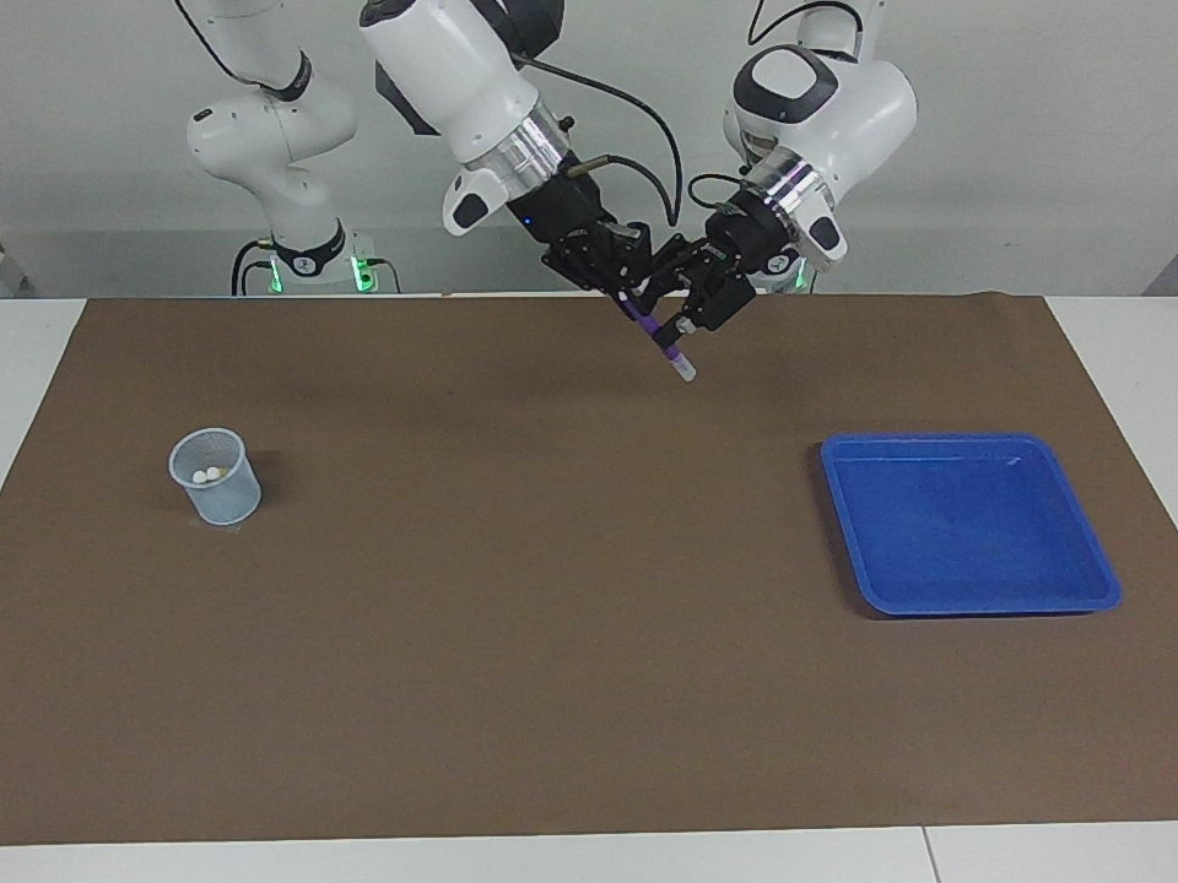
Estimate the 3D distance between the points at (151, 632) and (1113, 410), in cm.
137.0
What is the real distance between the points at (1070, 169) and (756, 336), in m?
1.247
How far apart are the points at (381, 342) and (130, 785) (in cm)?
66.7
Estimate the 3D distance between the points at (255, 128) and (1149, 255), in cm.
232.0
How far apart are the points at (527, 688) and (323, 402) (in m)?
0.514
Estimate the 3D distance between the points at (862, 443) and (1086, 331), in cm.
50.1
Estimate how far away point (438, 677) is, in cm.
87.9
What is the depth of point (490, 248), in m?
1.961
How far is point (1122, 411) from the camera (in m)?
1.133
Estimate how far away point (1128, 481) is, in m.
1.055
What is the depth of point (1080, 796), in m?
0.815
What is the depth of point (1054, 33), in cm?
156.3
